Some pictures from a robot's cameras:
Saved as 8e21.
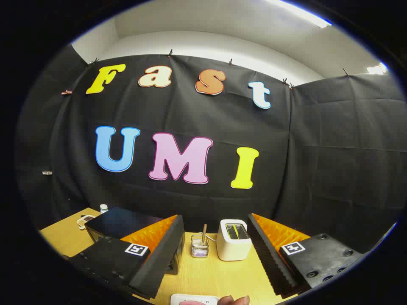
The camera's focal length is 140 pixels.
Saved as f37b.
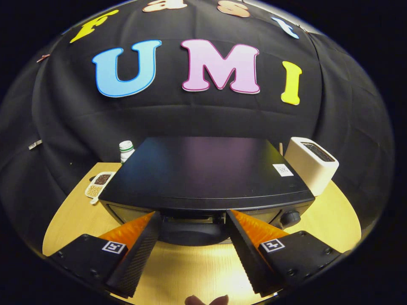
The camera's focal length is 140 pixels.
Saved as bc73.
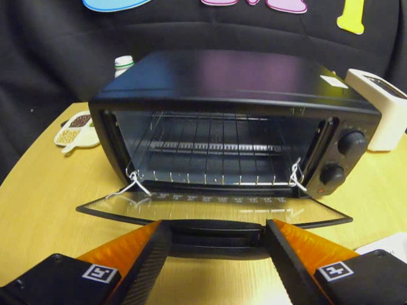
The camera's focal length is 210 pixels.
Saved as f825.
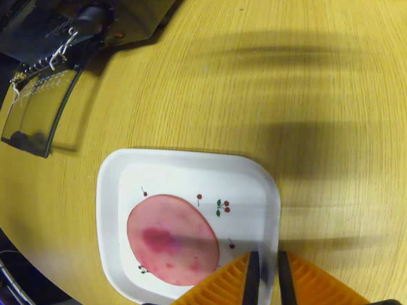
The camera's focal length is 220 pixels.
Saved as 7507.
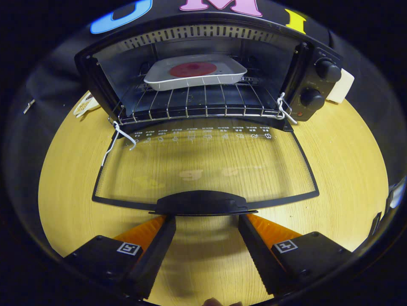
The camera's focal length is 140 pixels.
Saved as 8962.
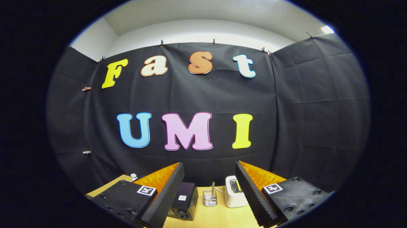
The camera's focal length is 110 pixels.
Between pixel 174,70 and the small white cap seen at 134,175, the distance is 923 millimetres.
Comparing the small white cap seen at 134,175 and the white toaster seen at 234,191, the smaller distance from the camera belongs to the white toaster.
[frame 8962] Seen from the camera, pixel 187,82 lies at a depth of 834 millimetres.
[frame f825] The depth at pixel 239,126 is 166 millimetres.
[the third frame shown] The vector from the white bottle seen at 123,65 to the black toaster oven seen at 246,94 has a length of 301 millimetres.
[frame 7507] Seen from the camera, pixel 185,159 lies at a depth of 193 millimetres.
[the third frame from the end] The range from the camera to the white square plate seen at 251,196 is 150 millimetres.
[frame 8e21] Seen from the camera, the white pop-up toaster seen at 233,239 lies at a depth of 408 millimetres.
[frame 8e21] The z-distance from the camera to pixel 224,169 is 829 millimetres.
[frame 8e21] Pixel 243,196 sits 837 millimetres from the camera.
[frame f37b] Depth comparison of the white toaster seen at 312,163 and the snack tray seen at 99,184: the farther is the snack tray.
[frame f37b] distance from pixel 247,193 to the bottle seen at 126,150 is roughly 319 millimetres
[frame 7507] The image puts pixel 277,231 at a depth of 86 millimetres.
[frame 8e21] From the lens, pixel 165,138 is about 790 millimetres away.
